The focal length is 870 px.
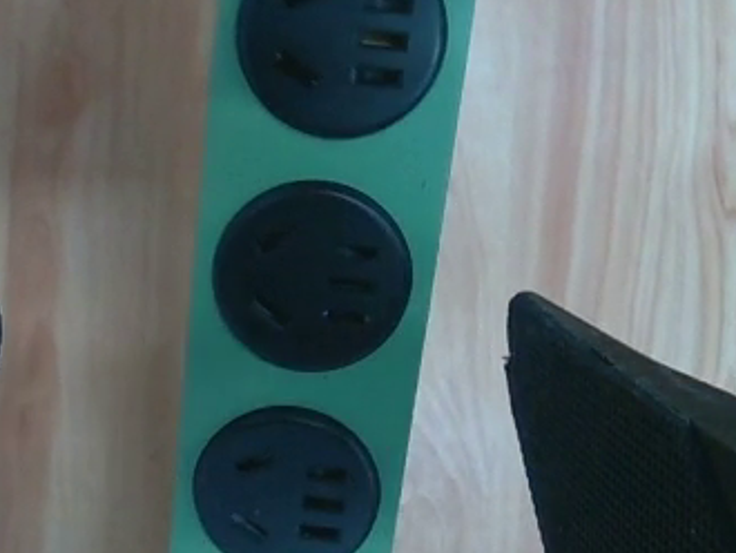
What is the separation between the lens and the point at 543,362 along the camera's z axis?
0.136 metres

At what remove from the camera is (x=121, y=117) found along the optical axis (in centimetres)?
21.8

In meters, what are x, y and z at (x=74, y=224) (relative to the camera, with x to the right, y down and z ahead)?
(-0.076, -0.013, 0.217)

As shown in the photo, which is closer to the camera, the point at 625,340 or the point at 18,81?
the point at 18,81

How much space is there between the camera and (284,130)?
153 mm

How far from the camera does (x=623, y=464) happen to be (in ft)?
0.358

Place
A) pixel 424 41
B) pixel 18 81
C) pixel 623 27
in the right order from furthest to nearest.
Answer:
pixel 623 27 → pixel 18 81 → pixel 424 41

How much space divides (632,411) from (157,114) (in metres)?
0.153

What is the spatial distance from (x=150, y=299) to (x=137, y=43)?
0.220 ft

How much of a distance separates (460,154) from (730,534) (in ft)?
0.533

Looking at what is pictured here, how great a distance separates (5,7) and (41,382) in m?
0.097

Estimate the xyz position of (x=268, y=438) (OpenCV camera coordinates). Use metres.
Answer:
(-0.019, 0.029, 0.161)

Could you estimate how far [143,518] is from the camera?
0.743 feet

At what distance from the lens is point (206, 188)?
0.155 m

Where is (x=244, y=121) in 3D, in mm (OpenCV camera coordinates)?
(-22, -28, 152)

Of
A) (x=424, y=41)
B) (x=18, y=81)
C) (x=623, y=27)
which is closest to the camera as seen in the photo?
(x=424, y=41)

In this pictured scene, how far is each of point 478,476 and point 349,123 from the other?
0.418 ft

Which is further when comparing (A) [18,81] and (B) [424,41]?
(A) [18,81]

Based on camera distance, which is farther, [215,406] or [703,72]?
[703,72]

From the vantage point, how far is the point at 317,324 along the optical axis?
0.158 m

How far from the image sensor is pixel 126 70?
0.217 metres

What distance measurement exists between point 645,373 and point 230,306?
7.4cm

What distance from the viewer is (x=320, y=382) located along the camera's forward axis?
0.535 feet
